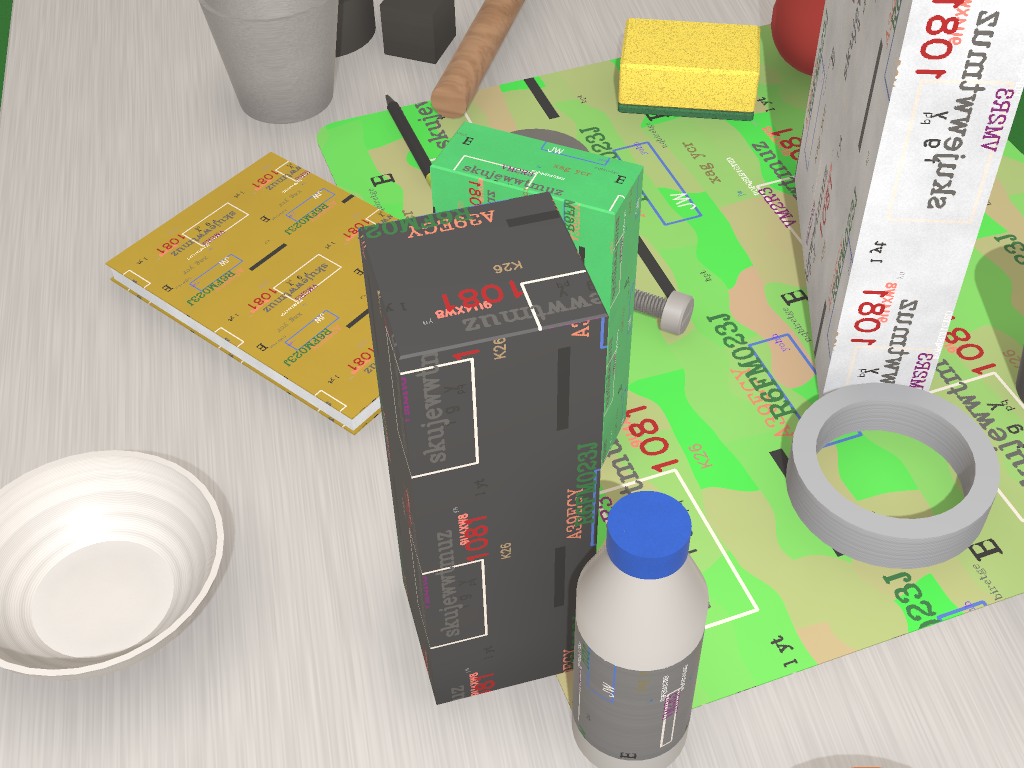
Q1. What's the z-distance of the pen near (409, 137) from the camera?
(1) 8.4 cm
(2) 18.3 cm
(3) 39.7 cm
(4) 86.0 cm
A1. (4) 86.0 cm

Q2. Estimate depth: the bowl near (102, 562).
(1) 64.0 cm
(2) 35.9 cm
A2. (1) 64.0 cm

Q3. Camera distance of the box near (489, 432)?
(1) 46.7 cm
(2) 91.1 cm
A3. (1) 46.7 cm

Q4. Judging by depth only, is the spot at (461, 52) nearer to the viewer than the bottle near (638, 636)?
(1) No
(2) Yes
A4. (1) No

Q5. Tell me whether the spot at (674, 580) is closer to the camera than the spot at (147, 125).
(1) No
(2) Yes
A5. (2) Yes

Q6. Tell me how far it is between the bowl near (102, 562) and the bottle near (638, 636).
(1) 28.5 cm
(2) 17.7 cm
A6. (1) 28.5 cm

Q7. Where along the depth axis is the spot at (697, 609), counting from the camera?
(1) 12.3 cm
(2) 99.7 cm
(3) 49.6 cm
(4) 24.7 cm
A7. (3) 49.6 cm

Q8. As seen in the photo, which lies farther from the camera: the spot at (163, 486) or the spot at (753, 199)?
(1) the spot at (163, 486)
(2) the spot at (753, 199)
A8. (2) the spot at (753, 199)

